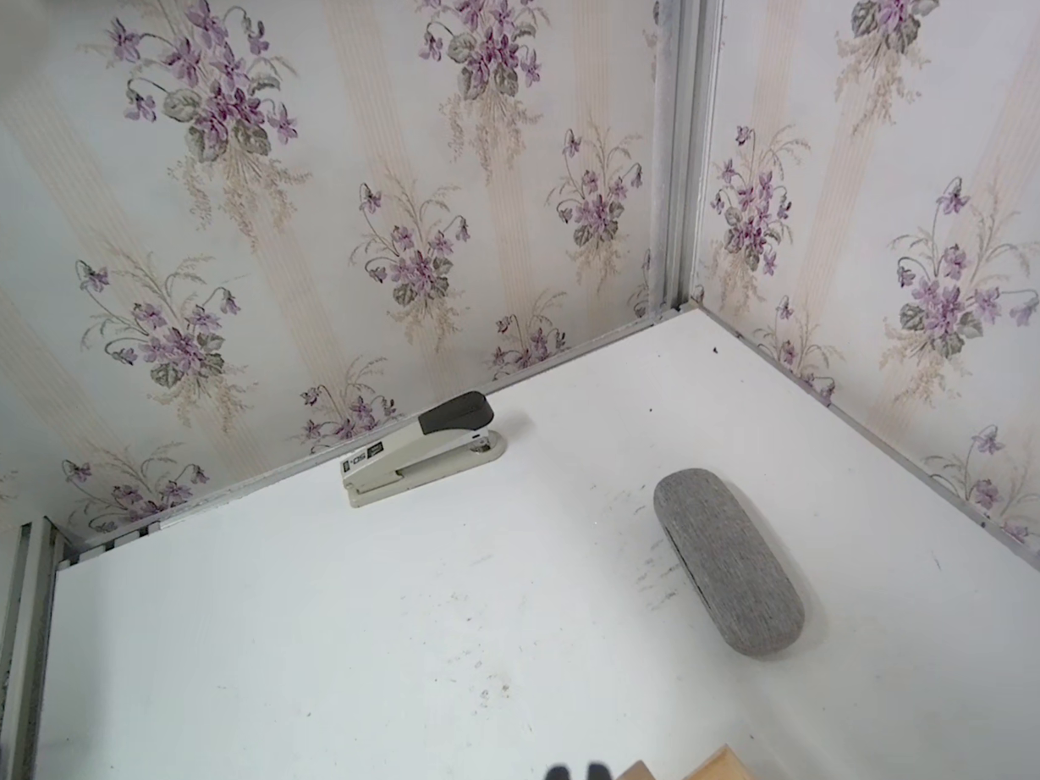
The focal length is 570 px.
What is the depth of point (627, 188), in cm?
66.9
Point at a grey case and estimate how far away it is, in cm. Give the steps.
Pixel: (751, 599)
Edge pixels: (679, 471), (780, 650)
Apparent span = sqrt((780 - 679)^2 + (650 - 471)^2) = 206 px
Physical span ≈ 15.6 cm
Distance from the camera = focal length * physical span / apparent span = 570 * 15.6 / 206 = 43.2 cm
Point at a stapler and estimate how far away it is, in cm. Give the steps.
Pixel: (447, 440)
Edge pixels: (344, 485), (491, 421)
Apparent span = sqrt((491 - 344)^2 + (485 - 421)^2) = 160 px
Physical span ≈ 14.3 cm
Distance from the camera = focal length * physical span / apparent span = 570 * 14.3 / 160 = 50.9 cm
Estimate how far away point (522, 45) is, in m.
0.529
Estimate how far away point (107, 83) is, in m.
0.409
